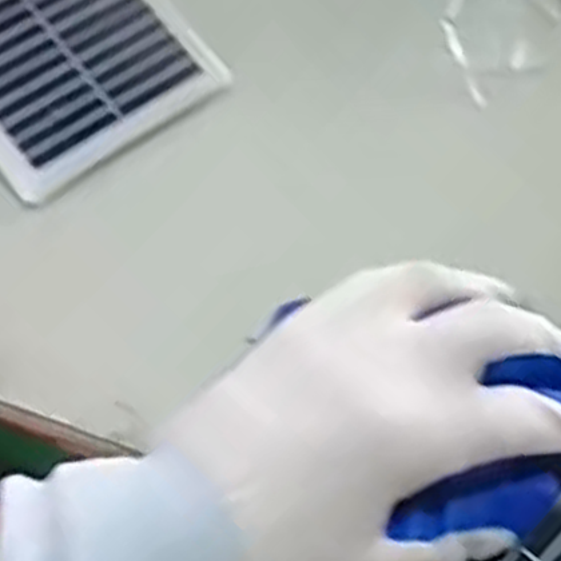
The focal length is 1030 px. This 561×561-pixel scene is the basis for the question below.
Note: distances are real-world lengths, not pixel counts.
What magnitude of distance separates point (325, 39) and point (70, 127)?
0.32 m

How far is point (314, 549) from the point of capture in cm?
26.2

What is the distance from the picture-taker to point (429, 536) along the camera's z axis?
281 millimetres

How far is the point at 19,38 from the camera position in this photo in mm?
423

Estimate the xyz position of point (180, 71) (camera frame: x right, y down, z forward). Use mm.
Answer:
(-39, -82, 418)

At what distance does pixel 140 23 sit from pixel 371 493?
240mm

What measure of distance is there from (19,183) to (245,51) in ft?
1.07

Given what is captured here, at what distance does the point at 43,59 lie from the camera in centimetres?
42.0

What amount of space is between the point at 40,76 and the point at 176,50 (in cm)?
5.4

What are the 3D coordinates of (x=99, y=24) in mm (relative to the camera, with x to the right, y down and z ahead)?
(-72, -101, 427)

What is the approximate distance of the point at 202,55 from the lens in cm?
41.9

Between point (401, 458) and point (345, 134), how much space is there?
1.549 ft

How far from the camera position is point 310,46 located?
693 millimetres

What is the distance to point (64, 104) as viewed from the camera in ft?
1.36

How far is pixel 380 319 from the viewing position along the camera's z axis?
0.959ft

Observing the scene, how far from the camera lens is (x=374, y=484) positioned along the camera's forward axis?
263 mm

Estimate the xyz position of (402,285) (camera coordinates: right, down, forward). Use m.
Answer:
(0.036, 0.002, 0.302)
